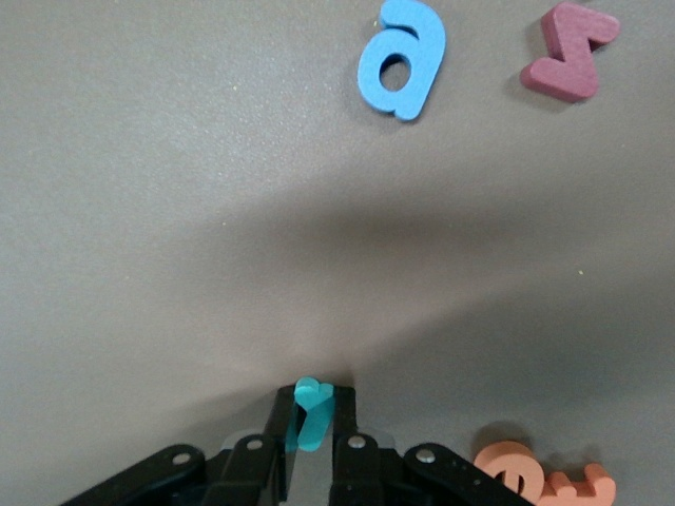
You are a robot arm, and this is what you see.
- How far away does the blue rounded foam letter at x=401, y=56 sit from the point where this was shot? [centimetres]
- 12.8 centimetres
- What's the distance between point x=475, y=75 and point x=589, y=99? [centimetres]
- 4.0 centimetres
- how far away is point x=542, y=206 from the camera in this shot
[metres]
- 0.144 metres
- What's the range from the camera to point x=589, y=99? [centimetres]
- 13.7 centimetres
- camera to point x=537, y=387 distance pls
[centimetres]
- 15.8 centimetres
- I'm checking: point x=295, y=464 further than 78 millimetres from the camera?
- Yes
